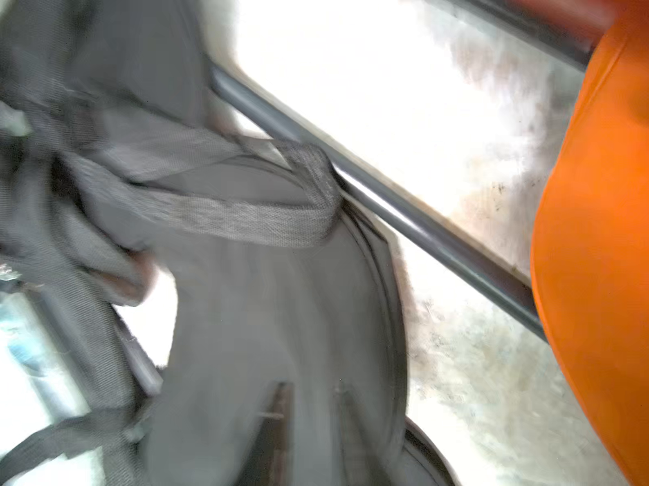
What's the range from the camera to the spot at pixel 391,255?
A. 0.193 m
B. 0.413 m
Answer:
A. 0.193 m
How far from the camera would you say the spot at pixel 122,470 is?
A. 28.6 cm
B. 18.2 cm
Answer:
B. 18.2 cm
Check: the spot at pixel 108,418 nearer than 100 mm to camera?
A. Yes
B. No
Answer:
B. No
